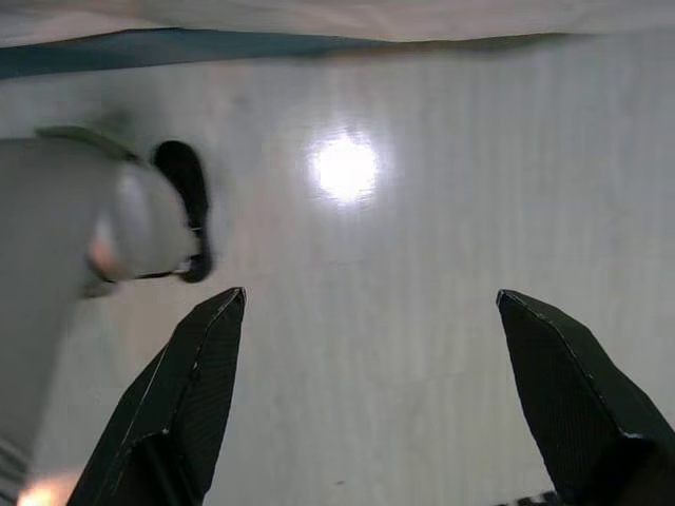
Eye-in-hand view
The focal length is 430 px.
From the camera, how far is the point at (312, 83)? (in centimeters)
58.2 centimeters
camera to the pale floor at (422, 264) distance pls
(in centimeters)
67.6 centimeters
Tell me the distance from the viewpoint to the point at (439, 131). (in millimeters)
624 millimeters
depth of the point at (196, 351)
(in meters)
0.080 meters
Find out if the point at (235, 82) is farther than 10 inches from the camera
yes
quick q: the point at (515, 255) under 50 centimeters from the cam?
no
